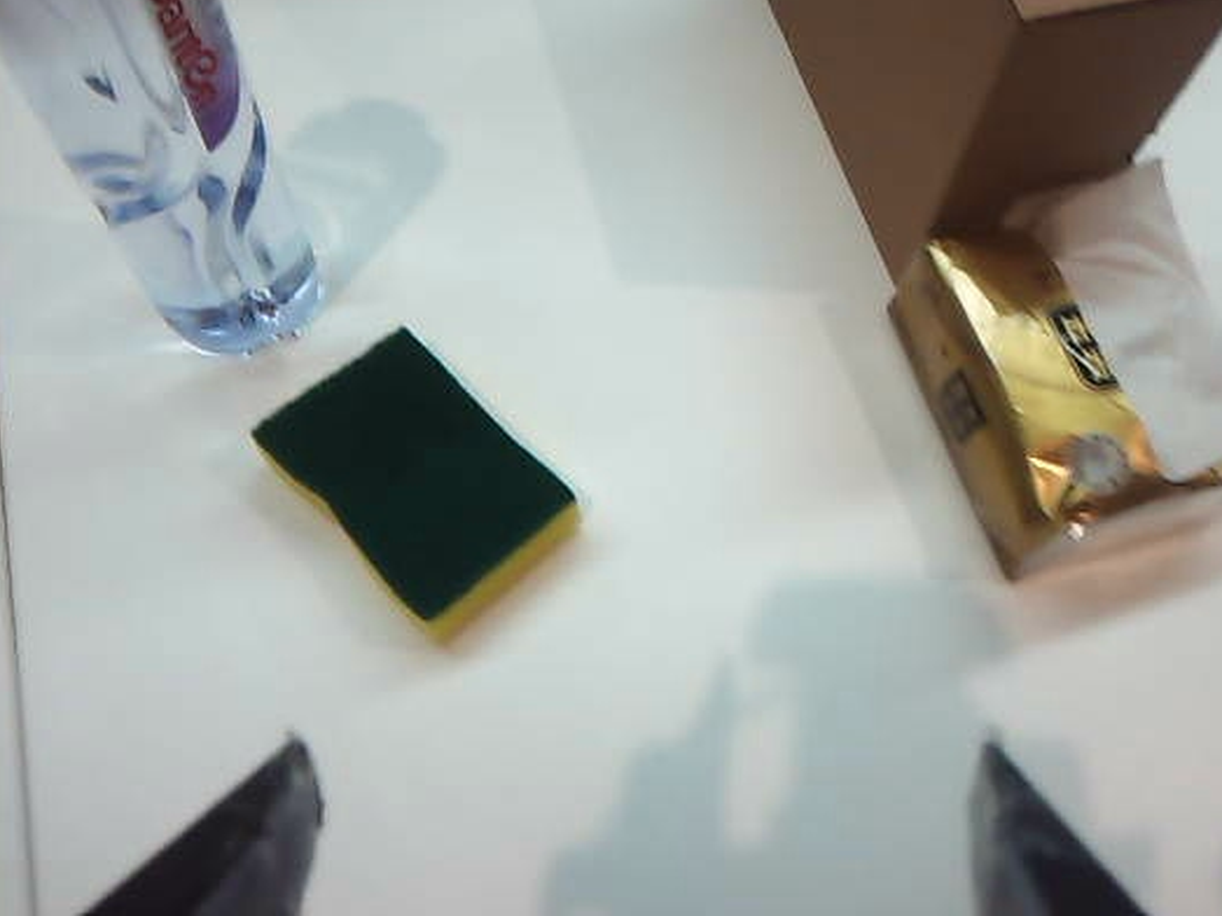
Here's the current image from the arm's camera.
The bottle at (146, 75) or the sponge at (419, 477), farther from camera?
The sponge sits farther back.
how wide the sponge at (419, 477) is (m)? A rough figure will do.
About 0.07m across.
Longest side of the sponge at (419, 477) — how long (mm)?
Probably 104mm.
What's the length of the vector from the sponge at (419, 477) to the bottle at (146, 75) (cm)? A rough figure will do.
It's about 16cm.
